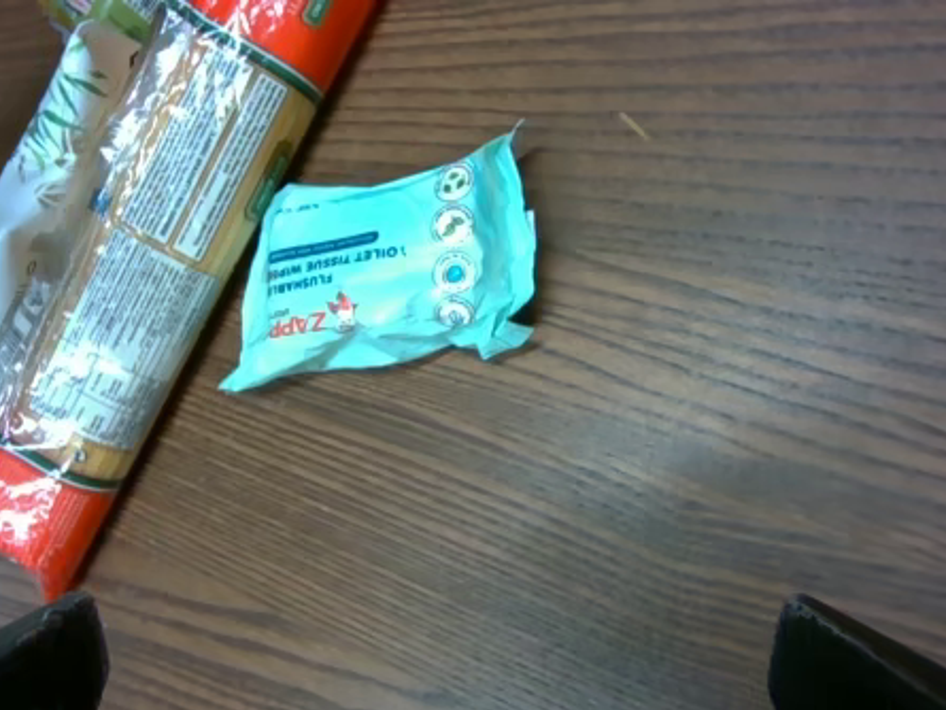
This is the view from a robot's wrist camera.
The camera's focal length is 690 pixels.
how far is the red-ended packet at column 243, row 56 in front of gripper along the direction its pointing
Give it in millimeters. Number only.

207

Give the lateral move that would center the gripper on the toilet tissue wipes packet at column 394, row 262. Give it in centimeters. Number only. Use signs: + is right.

-1.4

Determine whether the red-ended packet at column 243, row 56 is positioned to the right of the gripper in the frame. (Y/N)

N.

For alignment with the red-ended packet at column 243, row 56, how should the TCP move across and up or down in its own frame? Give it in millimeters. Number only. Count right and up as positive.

(-72, 75)

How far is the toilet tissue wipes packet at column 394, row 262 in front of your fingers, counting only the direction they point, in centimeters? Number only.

15.1

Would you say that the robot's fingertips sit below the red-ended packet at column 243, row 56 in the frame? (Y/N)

Y.

